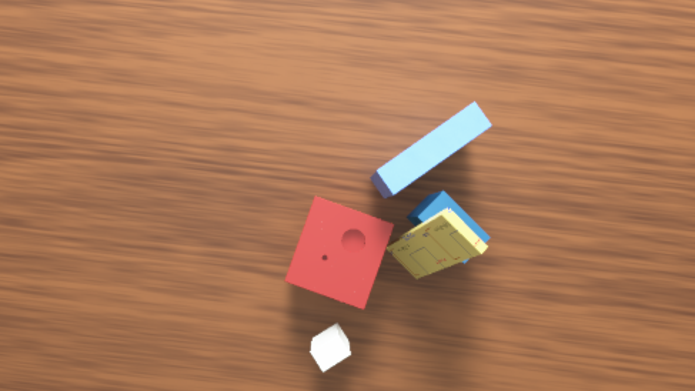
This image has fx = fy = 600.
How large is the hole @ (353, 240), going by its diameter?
0.024 m.
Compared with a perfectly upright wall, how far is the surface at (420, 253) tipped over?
19°.
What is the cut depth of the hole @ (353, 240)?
0.006 m.
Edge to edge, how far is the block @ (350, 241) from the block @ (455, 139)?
0.025 m.
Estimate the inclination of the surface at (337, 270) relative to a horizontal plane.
0°.
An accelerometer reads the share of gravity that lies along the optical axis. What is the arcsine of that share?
87°.
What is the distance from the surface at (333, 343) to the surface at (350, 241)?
0.102 m.
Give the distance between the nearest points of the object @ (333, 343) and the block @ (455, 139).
0.145 m.
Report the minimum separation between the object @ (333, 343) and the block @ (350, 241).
0.029 m.
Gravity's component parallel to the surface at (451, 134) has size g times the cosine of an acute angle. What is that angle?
90°.
